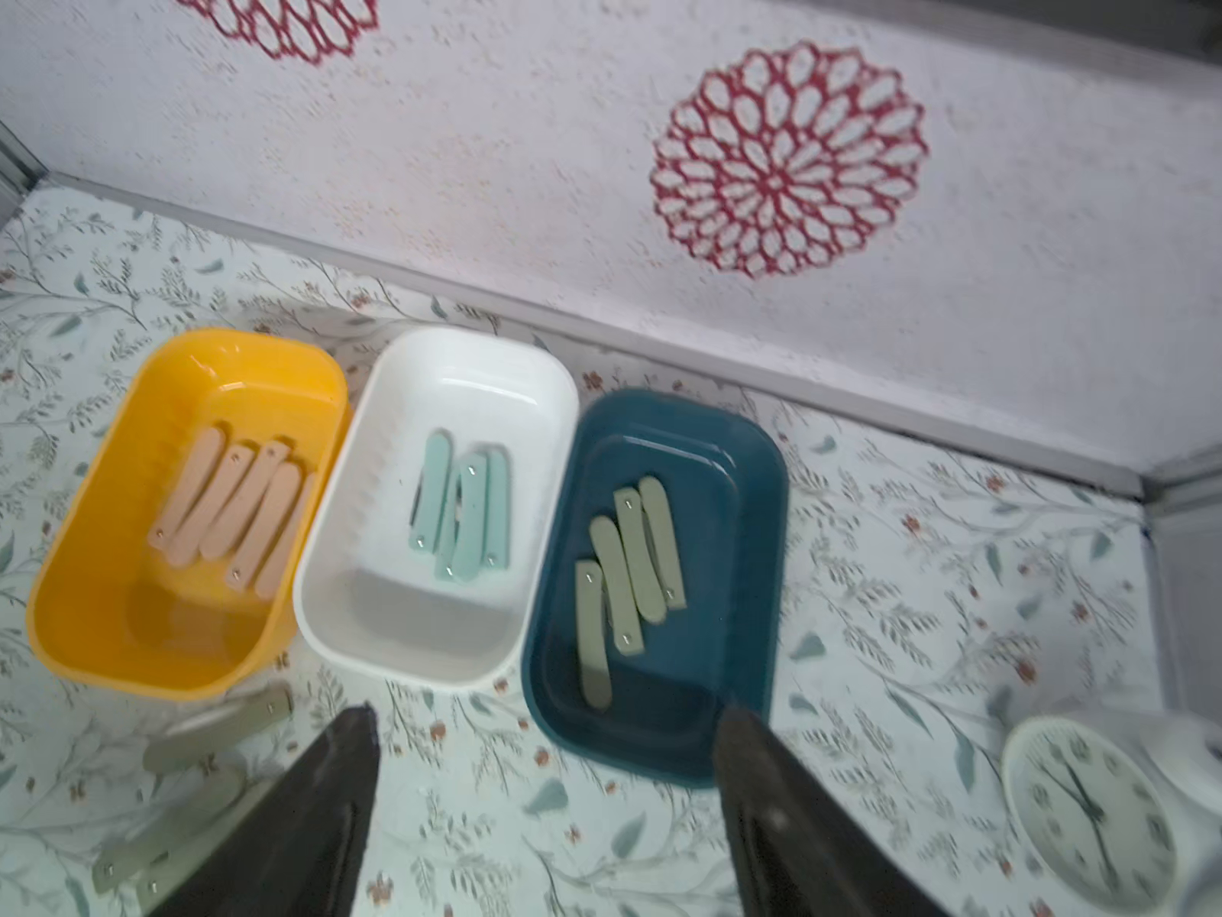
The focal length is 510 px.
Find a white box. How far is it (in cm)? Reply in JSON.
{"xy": [366, 398], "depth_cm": 39.5}
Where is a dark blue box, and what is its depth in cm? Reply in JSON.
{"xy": [756, 491], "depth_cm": 41.9}
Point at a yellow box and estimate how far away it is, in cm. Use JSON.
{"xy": [82, 556], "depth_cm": 37.1}
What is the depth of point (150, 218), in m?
0.529
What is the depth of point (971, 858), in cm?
36.6
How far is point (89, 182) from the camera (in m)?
0.566
